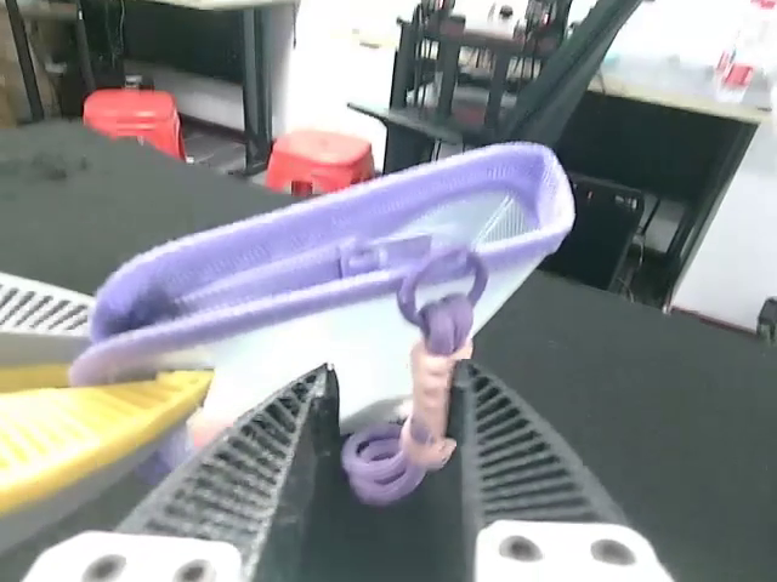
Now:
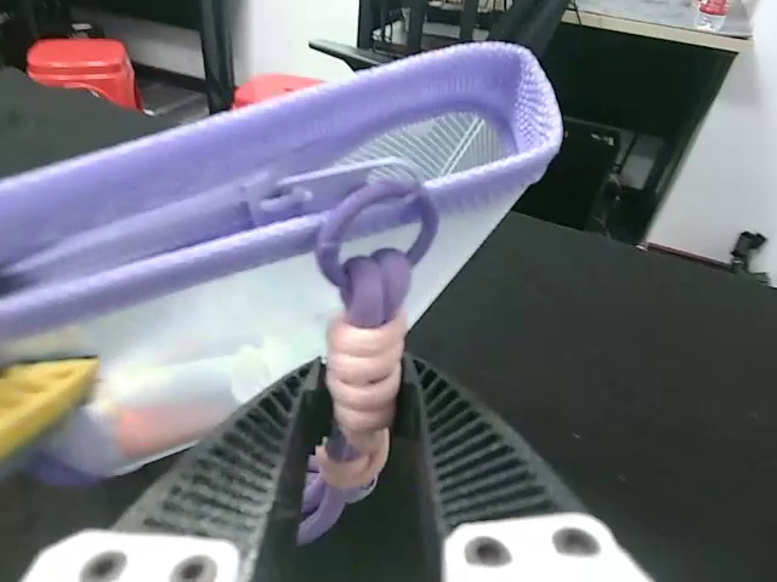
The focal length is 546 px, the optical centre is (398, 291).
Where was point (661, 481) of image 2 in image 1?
[675, 529]
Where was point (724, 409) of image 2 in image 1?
[737, 464]
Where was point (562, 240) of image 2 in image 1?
[584, 298]
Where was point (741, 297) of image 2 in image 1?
[755, 360]
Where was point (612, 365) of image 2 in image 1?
[630, 418]
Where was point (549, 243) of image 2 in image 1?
[572, 300]
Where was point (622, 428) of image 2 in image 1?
[638, 477]
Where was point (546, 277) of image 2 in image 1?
[569, 331]
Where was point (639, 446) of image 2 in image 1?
[654, 495]
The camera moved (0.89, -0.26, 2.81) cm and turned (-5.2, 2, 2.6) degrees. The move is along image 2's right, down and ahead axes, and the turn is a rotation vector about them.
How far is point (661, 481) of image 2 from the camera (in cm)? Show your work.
Same point in image 1: (675, 529)
Lens distortion: small
Without the rotation = (675, 529) rotated by (5.2, -2, -2.6) degrees = (652, 457)
Disparity in y = 457 − 481 = -24 px
Pixels from centre = 457 − 291 = 166 px
Depth = (focal length × move down − pixels from centre × move ahead) / disparity = (546 × (-0.26) − 166 × 2.81) / (-24) = (-141.96 − 466.46) / (-24) = -608.42 / (-24) = 25.4 cm
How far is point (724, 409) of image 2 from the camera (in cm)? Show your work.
Same point in image 1: (737, 464)
Lens distortion: small
Without the rotation = (737, 464) rotated by (5.2, -2, -2.6) degrees = (710, 394)
Disparity in y = 394 − 409 = -15 px
Pixels from centre = 394 − 291 = 103 px
Depth = (focal length × move down − pixels from centre × move ahead) / disparity = (546 × (-0.26) − 103 × 2.81) / (-15) = (-141.96 − 289.43) / (-15) = -431.39 / (-15) = 28.8 cm
